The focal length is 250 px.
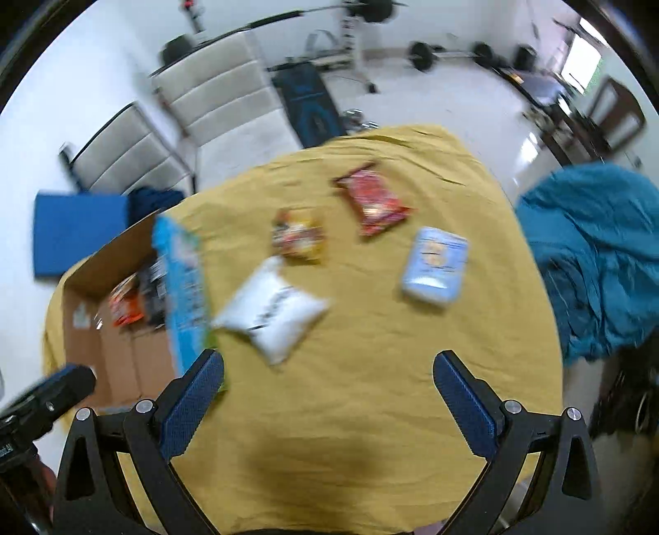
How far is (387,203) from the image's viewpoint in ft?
1.119

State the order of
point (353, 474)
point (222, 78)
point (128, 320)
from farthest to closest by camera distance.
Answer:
1. point (222, 78)
2. point (128, 320)
3. point (353, 474)

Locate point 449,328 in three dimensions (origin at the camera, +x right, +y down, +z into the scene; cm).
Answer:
(16.2, 6.7, 30.0)

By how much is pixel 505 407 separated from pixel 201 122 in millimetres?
1145

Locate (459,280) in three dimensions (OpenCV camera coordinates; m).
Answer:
(0.167, 0.004, 0.287)

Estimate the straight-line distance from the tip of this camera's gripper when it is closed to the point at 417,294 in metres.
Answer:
0.202

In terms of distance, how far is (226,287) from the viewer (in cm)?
35.9

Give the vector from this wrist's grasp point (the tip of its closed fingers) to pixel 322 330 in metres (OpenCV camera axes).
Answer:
(-0.006, 0.033, 0.198)

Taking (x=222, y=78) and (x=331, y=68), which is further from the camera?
(x=331, y=68)

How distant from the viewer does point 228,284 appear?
1.181 feet

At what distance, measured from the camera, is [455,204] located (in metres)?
0.340

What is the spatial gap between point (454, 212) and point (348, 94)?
64.10 inches

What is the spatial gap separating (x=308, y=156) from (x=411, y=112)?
1.395m

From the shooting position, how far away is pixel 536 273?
301 millimetres

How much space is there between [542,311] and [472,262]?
0.152m

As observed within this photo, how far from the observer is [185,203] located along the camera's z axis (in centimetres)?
40.7

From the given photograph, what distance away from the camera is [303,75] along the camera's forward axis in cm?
127.2

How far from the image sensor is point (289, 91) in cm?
126.4

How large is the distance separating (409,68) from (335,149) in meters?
1.999

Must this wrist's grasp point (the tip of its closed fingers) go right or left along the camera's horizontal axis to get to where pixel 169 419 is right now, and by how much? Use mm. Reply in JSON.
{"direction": "left", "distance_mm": 51}

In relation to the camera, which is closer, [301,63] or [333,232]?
[333,232]

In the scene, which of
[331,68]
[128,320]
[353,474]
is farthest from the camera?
[331,68]

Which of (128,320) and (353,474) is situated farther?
(128,320)

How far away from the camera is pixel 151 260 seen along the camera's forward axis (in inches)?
14.15

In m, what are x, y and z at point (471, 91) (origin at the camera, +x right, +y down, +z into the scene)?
(1.167, -1.495, 1.364)

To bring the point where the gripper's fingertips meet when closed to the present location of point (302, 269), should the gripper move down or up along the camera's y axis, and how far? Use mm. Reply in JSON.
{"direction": "up", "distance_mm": 48}
